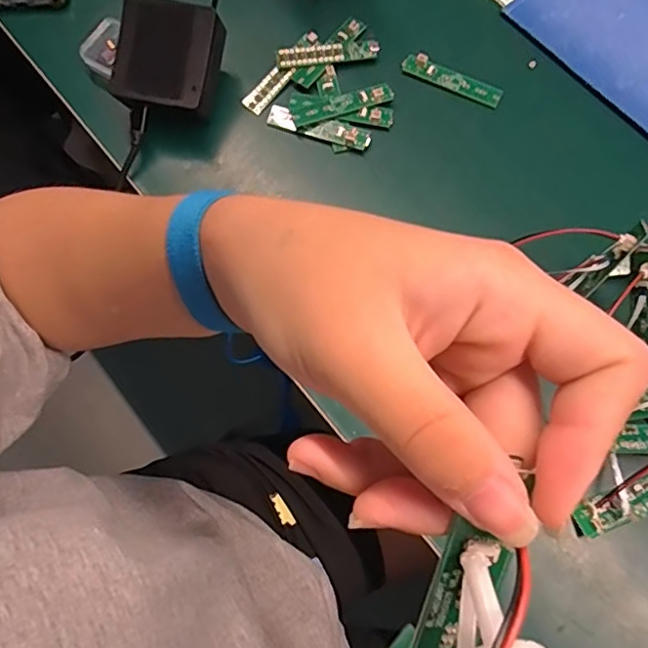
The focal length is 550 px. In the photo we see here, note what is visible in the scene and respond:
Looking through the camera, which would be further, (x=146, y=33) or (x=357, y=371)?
(x=146, y=33)

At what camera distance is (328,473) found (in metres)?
0.15

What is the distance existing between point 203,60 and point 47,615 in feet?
1.21

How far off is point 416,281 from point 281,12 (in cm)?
44.9

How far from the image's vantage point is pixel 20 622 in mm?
208

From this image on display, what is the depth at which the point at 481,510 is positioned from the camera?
0.12 m

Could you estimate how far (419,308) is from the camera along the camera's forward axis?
0.423 ft

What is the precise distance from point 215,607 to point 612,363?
0.26 m

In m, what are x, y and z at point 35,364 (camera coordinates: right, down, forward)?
(-0.142, 0.020, 0.270)

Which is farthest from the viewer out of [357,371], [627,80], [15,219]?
[627,80]

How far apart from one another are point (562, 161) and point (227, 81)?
0.951 ft

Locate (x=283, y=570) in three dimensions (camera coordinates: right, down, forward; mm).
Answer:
(-29, 179, 397)

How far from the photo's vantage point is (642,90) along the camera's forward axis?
1.461ft

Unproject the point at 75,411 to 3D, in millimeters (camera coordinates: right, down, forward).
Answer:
(-491, 173, 1084)

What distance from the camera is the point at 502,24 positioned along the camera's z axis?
470 millimetres

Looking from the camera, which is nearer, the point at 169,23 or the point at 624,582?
the point at 624,582

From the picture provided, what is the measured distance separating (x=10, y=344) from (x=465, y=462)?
22.5cm

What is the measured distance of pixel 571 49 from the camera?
18.07 inches

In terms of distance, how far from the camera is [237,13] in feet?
1.54

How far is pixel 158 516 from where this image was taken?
37.8 centimetres

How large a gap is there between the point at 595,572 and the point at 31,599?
32.1 cm

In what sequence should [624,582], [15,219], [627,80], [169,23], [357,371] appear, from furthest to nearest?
1. [627,80]
2. [169,23]
3. [624,582]
4. [15,219]
5. [357,371]
